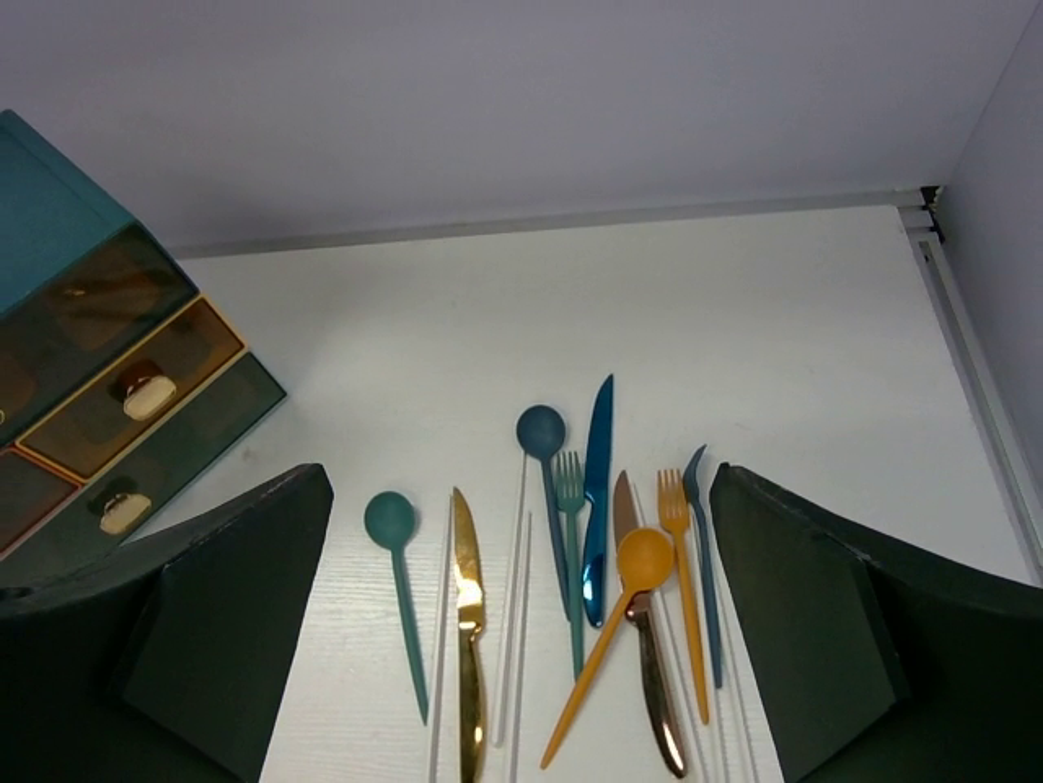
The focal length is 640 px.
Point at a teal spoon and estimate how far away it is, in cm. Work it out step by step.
Location: (388, 513)
Edge pixels: (385, 493), (423, 722)
Apparent size = √((423 − 385)² + (722 − 493)²) = 232 px
Physical size ≈ 17.2 cm
Distance from the camera = focal length × physical size ÷ apparent size = 640 × 17.2 ÷ 232 = 47.4 cm
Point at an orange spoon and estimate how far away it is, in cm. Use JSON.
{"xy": [642, 555], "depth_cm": 46.6}
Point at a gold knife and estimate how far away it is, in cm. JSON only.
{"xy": [465, 542], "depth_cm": 51.2}
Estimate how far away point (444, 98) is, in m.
0.593
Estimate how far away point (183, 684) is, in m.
0.087
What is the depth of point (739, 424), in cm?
52.9
